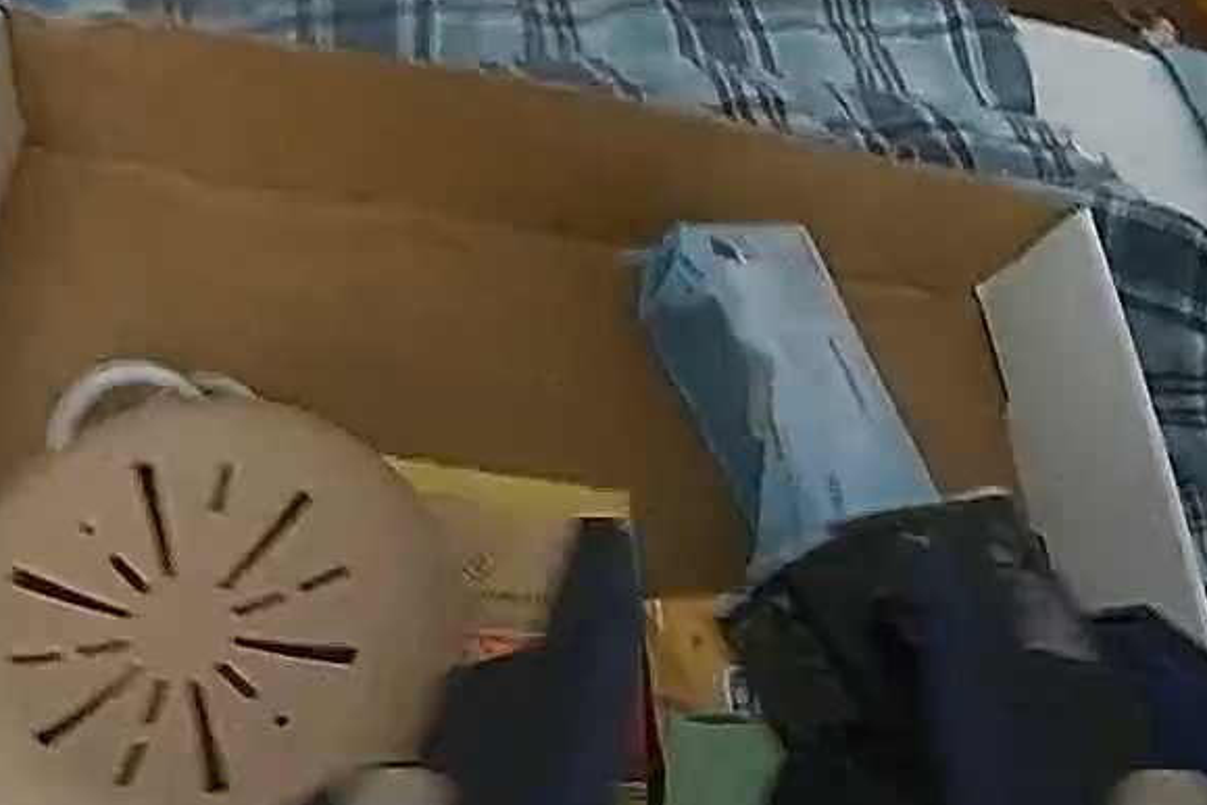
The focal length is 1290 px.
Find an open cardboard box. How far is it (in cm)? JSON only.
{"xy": [449, 155], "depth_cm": 24.6}
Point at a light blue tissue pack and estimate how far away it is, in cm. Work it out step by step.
Pixel: (761, 363)
Edges: (690, 416), (861, 338)
Size in pixels = sqrt((861 - 690)^2 + (416 - 338)^2) = 188 px
Actual size: about 3.6 cm
Depth = focal length * actual size / size in pixels = 1290 * 3.6 / 188 = 24.7 cm
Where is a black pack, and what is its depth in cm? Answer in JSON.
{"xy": [887, 697], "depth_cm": 11.4}
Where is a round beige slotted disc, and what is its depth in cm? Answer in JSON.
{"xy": [188, 635], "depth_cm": 15.8}
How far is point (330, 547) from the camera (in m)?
0.17
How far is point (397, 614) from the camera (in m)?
0.17
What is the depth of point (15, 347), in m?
0.20
